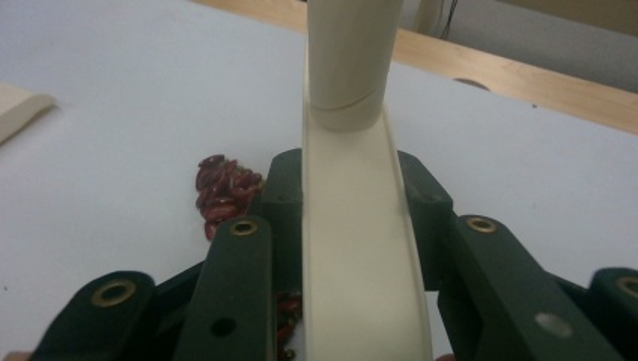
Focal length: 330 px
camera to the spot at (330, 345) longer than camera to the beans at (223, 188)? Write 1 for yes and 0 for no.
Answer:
0
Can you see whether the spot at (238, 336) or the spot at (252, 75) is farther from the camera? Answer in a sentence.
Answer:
Of the spot at (238, 336) and the spot at (252, 75), the one with the larger depth is the spot at (252, 75).
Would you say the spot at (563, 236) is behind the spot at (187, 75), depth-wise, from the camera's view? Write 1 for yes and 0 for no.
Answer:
0
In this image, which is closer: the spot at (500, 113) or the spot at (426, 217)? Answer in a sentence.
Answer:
Of the spot at (500, 113) and the spot at (426, 217), the camera is closer to the spot at (426, 217).
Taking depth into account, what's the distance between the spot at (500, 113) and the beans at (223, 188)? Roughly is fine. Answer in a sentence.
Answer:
The beans at (223, 188) lies at a distance from the spot at (500, 113) of about 0.22 m.
